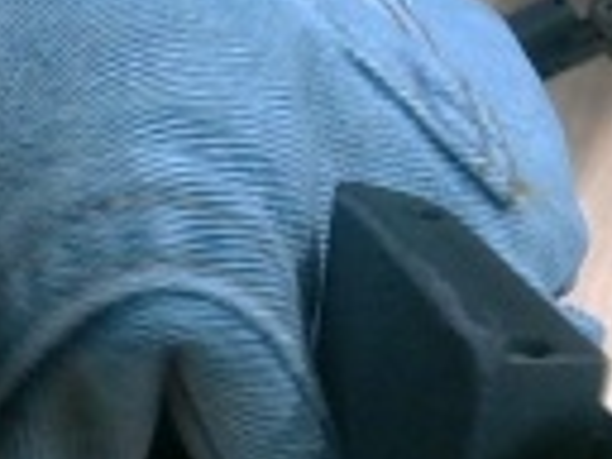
Operator: depth from camera for the spot at column 78, row 322
I need it in millimetres. Roughly is fine.
Robot: 97mm
Operator: which is nearer, the spot at column 418, row 160 or the spot at column 365, row 251
Robot: the spot at column 365, row 251
Operator: If you stretched a string from the spot at column 418, row 160 straight to the spot at column 351, row 35, how long would it be? I need it in millimetres. Roughly is fine.
Robot: 19mm
